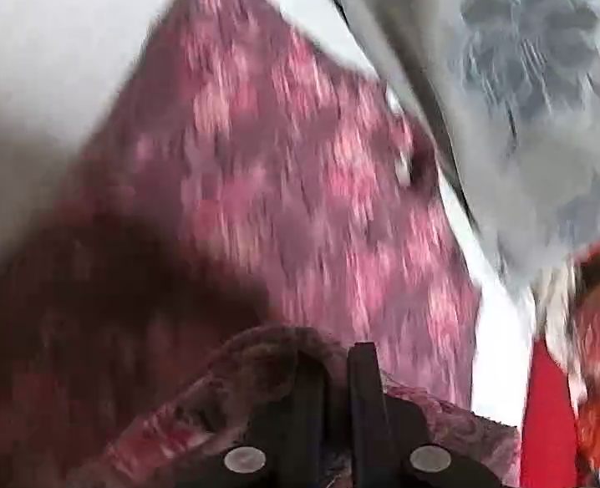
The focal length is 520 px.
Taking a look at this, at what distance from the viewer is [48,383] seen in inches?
7.27

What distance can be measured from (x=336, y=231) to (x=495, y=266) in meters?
0.388

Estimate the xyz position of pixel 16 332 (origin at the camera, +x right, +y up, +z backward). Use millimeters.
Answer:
(-112, -35, -178)

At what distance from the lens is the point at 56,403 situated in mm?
186

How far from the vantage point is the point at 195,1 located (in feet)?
0.857

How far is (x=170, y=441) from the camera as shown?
120 millimetres

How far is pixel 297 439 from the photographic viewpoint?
3.41 inches

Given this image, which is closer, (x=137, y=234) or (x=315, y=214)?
(x=137, y=234)

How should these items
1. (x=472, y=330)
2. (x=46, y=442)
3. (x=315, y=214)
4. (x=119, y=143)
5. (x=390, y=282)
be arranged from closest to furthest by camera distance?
(x=46, y=442), (x=119, y=143), (x=315, y=214), (x=390, y=282), (x=472, y=330)

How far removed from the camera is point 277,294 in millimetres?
275

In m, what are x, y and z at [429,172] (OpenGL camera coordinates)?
(0.111, 0.062, -0.431)

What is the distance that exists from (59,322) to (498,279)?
1.874 ft

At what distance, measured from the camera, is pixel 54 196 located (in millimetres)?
199

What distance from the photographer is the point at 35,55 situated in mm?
198

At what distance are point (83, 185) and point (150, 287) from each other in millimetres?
54

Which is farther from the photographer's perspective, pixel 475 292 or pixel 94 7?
pixel 475 292

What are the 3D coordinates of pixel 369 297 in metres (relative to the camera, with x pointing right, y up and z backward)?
(0.048, -0.037, -0.352)

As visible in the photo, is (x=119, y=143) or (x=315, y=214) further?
(x=315, y=214)

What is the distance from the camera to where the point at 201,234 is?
0.801ft

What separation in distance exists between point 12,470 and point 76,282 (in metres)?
0.083

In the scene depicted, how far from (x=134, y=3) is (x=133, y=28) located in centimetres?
1.6

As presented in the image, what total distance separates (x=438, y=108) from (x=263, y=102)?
0.787 feet

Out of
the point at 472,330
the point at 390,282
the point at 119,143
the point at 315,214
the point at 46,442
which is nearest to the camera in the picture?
the point at 46,442
